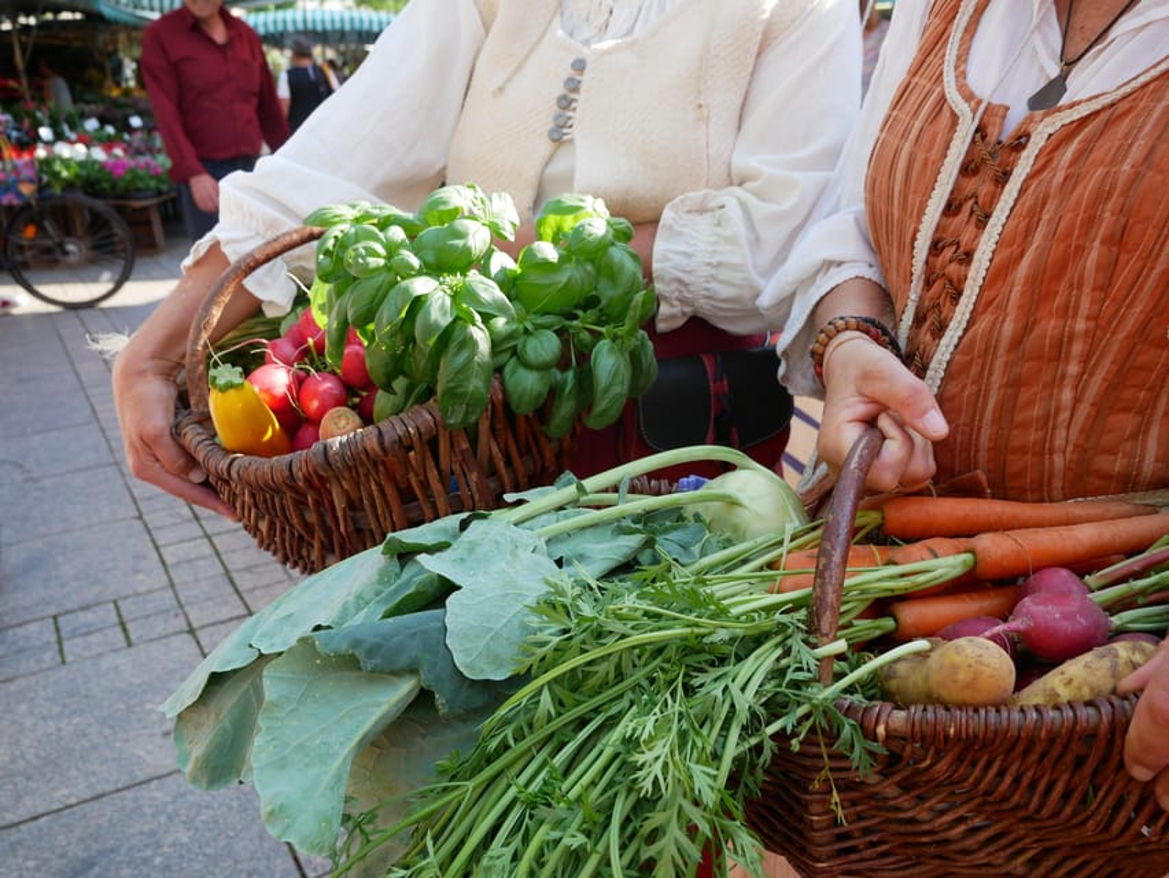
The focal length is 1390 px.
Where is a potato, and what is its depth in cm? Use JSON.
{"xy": [1088, 674], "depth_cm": 86.3}
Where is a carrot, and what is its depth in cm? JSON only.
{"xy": [991, 516], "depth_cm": 101.9}
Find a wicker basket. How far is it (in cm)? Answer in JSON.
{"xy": [357, 463], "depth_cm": 108.7}
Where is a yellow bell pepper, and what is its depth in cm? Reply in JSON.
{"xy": [243, 416], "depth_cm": 118.1}
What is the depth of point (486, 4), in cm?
132.6
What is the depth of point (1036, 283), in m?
0.99
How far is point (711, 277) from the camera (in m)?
1.28
